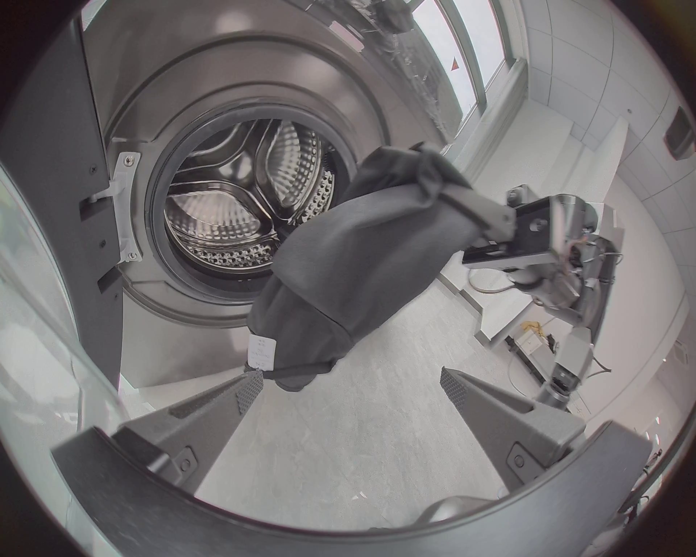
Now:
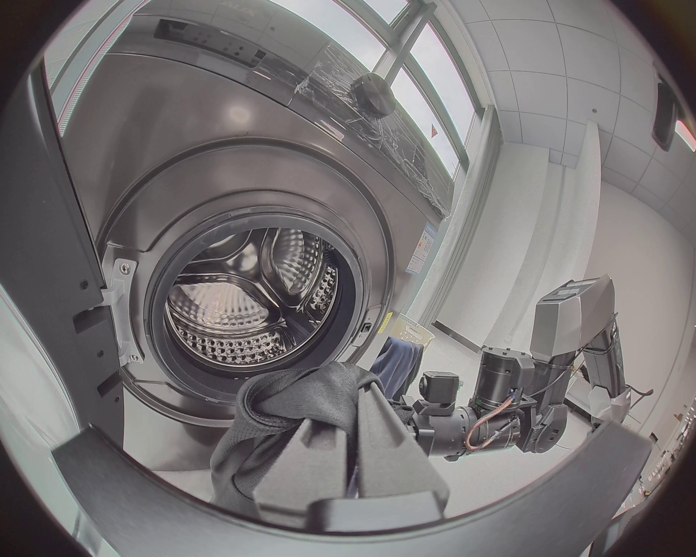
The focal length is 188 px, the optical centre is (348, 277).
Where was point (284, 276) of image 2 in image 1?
[278, 187]
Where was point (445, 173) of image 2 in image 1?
[456, 104]
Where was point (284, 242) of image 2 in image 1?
[279, 148]
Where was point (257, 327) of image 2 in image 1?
[249, 239]
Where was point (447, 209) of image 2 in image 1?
[451, 136]
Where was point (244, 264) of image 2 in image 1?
[239, 172]
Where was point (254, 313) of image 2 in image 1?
[246, 225]
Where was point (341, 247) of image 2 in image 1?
[342, 148]
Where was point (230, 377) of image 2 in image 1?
[224, 278]
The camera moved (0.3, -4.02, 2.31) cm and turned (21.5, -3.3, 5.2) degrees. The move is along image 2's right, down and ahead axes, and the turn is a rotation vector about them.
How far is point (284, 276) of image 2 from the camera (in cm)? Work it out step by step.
Match in image 1: (278, 187)
Lens distortion: too large to triangulate
Depth by eye ≈ 54.9 cm
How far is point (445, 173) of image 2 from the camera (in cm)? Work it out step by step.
Match in image 1: (456, 104)
Lens distortion: too large to triangulate
Depth by eye ≈ 33.1 cm
